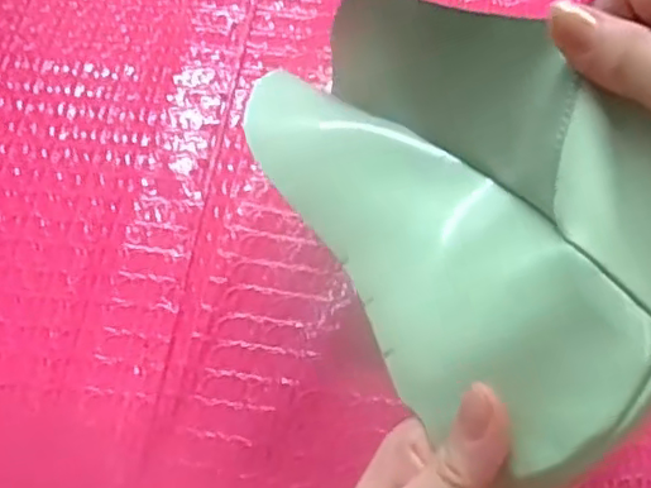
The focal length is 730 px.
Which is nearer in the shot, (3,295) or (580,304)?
(580,304)

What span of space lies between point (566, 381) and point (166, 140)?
12.84 inches

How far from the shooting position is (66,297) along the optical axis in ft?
1.36

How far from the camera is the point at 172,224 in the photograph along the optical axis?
16.91 inches

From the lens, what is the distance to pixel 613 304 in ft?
0.63

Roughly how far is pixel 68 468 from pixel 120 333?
73 millimetres

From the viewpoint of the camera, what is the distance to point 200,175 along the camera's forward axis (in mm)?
444

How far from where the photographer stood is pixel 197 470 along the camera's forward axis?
14.49 inches

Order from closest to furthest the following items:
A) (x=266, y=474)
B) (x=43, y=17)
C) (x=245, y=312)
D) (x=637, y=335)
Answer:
(x=637, y=335), (x=266, y=474), (x=245, y=312), (x=43, y=17)

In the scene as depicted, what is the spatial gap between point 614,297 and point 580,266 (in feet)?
0.04

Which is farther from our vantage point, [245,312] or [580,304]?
[245,312]

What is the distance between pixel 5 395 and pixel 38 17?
0.867ft

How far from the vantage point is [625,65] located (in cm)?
19.8

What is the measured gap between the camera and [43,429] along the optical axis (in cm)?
38.2

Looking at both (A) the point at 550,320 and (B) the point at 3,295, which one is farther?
(B) the point at 3,295

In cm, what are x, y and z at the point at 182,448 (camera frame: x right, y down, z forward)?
(-7.2, 10.4, 37.3)

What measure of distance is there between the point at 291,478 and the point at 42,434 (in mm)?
130

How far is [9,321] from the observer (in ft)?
1.35

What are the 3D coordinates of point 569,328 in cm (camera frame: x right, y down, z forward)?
(6.6, 2.3, 19.3)

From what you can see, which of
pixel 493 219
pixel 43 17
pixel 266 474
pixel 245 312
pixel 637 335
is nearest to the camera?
pixel 637 335

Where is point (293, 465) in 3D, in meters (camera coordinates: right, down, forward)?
(-0.016, 0.112, 0.368)

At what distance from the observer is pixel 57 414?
0.39 meters

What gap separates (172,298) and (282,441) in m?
0.10
